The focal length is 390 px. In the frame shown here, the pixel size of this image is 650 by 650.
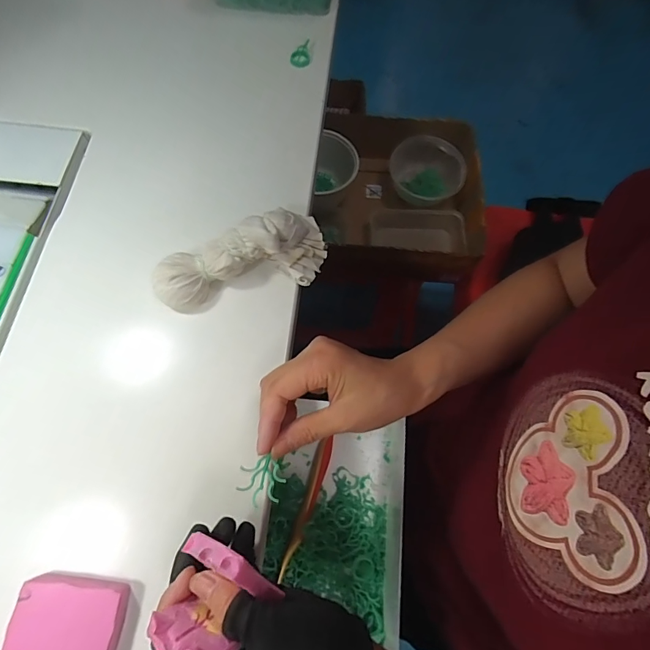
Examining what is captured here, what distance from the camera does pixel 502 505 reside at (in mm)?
261

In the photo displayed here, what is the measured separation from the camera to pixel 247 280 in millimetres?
380

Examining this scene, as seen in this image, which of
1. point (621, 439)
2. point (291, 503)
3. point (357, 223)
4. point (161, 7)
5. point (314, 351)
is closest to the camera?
point (621, 439)

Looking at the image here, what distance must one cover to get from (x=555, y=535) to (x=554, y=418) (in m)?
0.06

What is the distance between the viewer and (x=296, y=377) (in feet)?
0.85

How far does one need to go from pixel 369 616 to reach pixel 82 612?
254 millimetres

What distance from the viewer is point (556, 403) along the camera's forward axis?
236 mm

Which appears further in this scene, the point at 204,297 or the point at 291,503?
the point at 291,503

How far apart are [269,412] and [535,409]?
17.3 centimetres

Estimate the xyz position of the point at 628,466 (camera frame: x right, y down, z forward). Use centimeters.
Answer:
(15.0, 7.0, 19.2)

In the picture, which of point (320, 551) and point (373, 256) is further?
point (373, 256)

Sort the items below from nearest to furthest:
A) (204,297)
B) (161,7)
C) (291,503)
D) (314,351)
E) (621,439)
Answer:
(621,439)
(314,351)
(204,297)
(291,503)
(161,7)

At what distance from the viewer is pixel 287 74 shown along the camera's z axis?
21.73 inches

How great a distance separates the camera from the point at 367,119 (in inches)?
27.57

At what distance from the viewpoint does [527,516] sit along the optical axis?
0.24m

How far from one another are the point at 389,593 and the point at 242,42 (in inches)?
27.30

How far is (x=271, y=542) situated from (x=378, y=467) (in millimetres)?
133

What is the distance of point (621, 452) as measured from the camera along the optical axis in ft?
0.65

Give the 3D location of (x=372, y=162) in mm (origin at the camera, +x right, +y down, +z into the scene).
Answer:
(94, -323, 772)

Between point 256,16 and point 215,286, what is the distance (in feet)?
1.31

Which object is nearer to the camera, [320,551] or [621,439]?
[621,439]

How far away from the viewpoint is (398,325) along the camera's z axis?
3.251ft

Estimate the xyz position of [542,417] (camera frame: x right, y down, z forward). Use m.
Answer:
(0.136, 0.058, 0.244)
